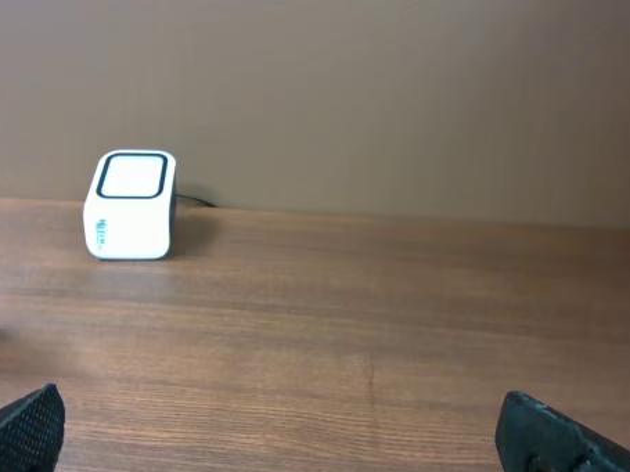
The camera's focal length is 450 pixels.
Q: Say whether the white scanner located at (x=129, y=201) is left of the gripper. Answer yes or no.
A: Yes.
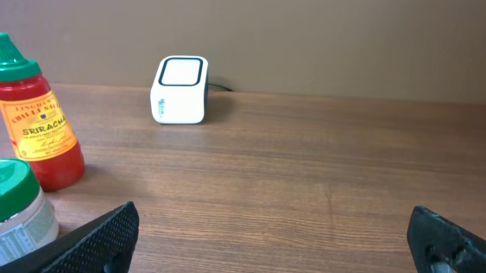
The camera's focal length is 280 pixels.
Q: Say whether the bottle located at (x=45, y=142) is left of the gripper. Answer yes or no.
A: Yes.
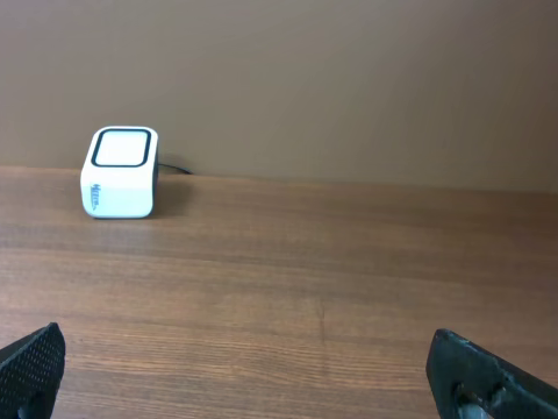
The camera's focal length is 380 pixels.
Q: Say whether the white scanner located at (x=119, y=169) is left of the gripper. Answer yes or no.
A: Yes.
